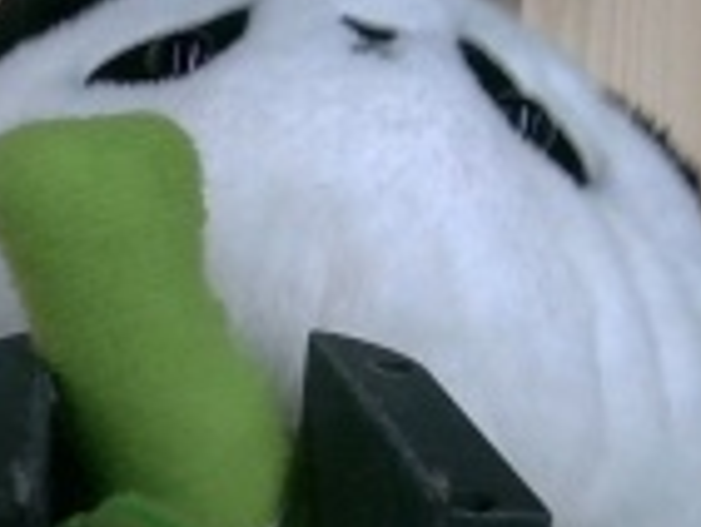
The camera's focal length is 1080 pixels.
Report the depth value at the surface at (693, 116). Give it in meters.
0.292 m

Report the depth value at the surface at (474, 67). Give it in meters.
0.156 m

Report the depth value at the surface at (335, 305). Give it in meters.
0.111 m

Report the depth value at the surface at (519, 146). Give it in meters.
0.140 m

Report the depth value at the surface at (479, 280). Give it in meters.
0.117 m

